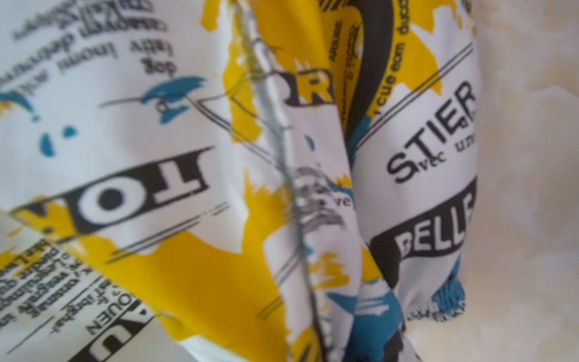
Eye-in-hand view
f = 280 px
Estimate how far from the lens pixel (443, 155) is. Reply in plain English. Pixel (443, 155) appears at a camera distance of 0.093 m.
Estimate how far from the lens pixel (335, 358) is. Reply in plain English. Pixel (335, 358) appears at a camera distance of 0.069 m.
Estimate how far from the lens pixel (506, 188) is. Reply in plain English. Pixel (506, 188) appears at a camera distance of 0.123 m.
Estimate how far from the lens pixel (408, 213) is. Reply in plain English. Pixel (408, 213) appears at a camera distance of 0.093 m.
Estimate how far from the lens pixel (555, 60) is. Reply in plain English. Pixel (555, 60) appears at a camera distance of 0.115 m.
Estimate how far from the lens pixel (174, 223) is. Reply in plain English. Pixel (174, 223) appears at a camera distance of 0.070 m.
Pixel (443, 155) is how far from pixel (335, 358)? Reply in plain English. The distance from pixel (335, 358) to pixel (443, 155) is 0.070 m.
